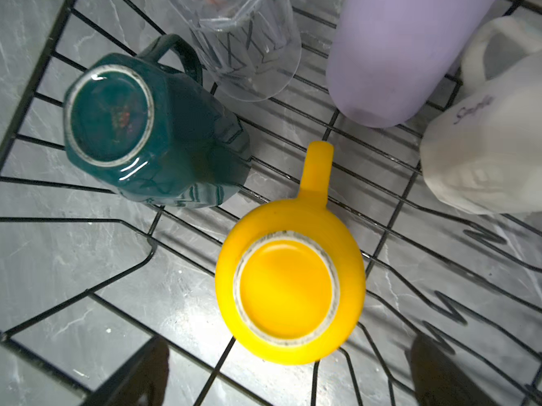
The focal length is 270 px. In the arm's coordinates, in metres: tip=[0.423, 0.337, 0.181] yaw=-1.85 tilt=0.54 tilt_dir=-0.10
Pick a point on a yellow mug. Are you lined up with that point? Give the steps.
Yellow mug: pixel (290, 274)
Going straight down, the gripper lands at: (290, 313)
Gap right in the image ≈ 0.000 m
Gap up in the image ≈ 0.018 m
Image right, in the arm's axes = (cos(yaw), sin(yaw)) = (cos(-1.85), sin(-1.85)) = (-0.276, -0.961)
Image up, in the arm's axes = (-sin(yaw), cos(yaw)) = (0.961, -0.276)
Move = gap right × image right + gap up × image up = 0.000 × (-0.276, -0.961) + 0.018 × (0.961, -0.276) = (0.017, -0.005) m
New position = tip + move = (0.423, 0.337) + (0.017, -0.005) = (0.440, 0.332) m
Length of the move = √(0.017² + (-0.005)²) = 0.018 m
Lined up (within 0.02 m)? 0.018 < 0.02, so yes
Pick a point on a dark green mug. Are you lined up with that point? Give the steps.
Dark green mug: pixel (154, 136)
Going straight down, the gripper lands at: (290, 313)
Gap right in the image ≈ -0.062 m
Gap up in the image ≈ 0.078 m
Image right, in the arm's axes = (cos(yaw), sin(yaw)) = (cos(-1.85), sin(-1.85)) = (-0.276, -0.961)
Image up, in the arm's axes = (-sin(yaw), cos(yaw)) = (0.961, -0.276)
Move = gap right × image right + gap up × image up = -0.062 × (-0.276, -0.961) + 0.078 × (0.961, -0.276) = (0.092, 0.038) m
New position = tip + move = (0.423, 0.337) + (0.092, 0.038) = (0.515, 0.375) m
Length of the move = √(0.092² + 0.038²) = 0.100 m
Lined up (within 0.02 m)? 0.100 ≥ 0.02, so no
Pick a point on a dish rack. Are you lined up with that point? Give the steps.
Dish rack: pixel (484, 234)
Going straight down, the gripper lands at: (290, 313)
Gap right in the image ≈ 0.157 m
Gap up in the image ≈ 0.029 m
Image right, in the arm's axes = (cos(yaw), sin(yaw)) = (cos(-1.85), sin(-1.85)) = (-0.276, -0.961)
Image up, in the arm's axes = (-sin(yaw), cos(yaw)) = (0.961, -0.276)
Move = gap right × image right + gap up × image up = 0.157 × (-0.276, -0.961) + 0.029 × (0.961, -0.276) = (-0.015, -0.159) m
New position = tip + move = (0.423, 0.337) + (-0.015, -0.159) = (0.408, 0.178) m
Length of the move = √((-0.015)² + (-0.159)²) = 0.160 m
Lined up (within 0.02 m)? 0.160 ≥ 0.02, so no
